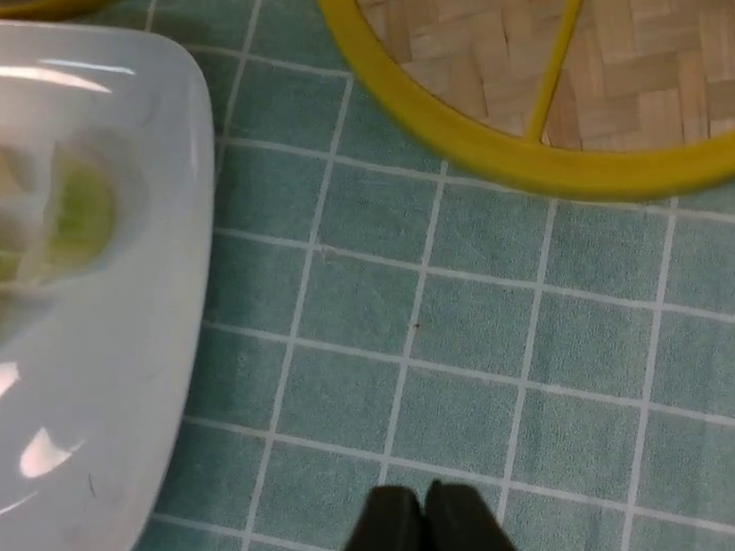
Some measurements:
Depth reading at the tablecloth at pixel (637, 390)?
13.8in

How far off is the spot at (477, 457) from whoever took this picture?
13.9in

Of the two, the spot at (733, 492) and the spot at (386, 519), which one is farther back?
the spot at (733, 492)

